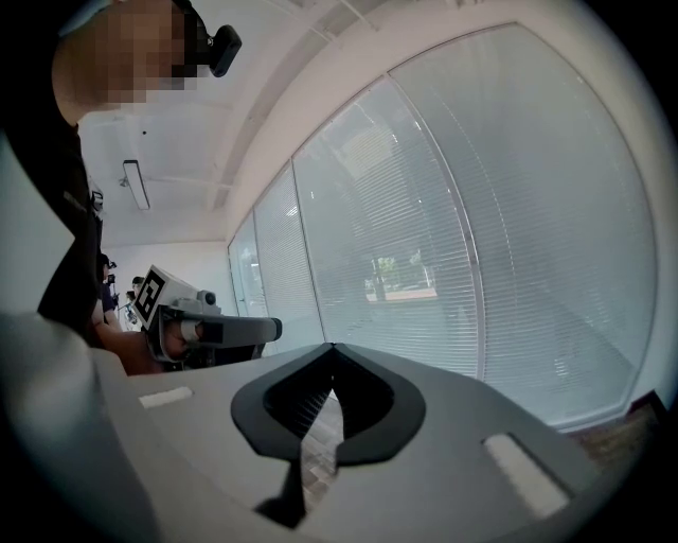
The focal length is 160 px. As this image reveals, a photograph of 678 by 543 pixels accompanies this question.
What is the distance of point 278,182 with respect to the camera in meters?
1.634

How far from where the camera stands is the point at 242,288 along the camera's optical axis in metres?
2.689

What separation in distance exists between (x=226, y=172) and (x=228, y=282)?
7.516 feet

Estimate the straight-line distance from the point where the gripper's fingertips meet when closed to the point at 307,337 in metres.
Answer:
1.530

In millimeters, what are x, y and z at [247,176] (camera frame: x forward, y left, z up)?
(2167, 1449, 1454)

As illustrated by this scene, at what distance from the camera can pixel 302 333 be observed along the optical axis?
1527mm

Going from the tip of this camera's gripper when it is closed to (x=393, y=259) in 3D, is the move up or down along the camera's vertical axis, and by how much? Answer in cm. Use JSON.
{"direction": "up", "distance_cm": 10.0}

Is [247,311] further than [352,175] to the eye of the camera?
Yes

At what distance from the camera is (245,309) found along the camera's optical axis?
268.4 cm

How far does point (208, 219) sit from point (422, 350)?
176.71 inches

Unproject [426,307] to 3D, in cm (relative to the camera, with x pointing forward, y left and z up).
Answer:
(78.1, -47.2, -21.1)

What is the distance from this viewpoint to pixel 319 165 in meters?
1.204

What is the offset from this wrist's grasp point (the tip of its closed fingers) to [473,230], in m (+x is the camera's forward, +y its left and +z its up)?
(0.498, -0.631, 0.223)

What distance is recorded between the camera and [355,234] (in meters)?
1.042

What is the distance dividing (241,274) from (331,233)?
7.493 feet

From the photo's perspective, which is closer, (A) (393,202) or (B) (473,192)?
(B) (473,192)

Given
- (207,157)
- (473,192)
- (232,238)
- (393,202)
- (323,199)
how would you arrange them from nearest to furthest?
(473,192) < (393,202) < (323,199) < (207,157) < (232,238)

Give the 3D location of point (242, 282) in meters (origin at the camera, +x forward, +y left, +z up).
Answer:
(2.663, 1.747, -0.276)

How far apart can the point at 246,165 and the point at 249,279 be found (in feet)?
6.223

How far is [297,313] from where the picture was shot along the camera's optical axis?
5.086 ft

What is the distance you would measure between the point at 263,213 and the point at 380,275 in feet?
5.613

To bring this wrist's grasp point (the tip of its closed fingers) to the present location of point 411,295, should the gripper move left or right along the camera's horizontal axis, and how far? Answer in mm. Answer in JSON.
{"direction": "right", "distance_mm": 414}

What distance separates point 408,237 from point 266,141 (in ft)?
7.409

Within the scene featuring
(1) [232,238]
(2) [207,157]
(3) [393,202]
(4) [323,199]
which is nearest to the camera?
(3) [393,202]

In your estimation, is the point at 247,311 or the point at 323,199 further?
the point at 247,311

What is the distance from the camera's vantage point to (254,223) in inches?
81.96

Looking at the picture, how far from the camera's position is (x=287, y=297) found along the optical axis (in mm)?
1639
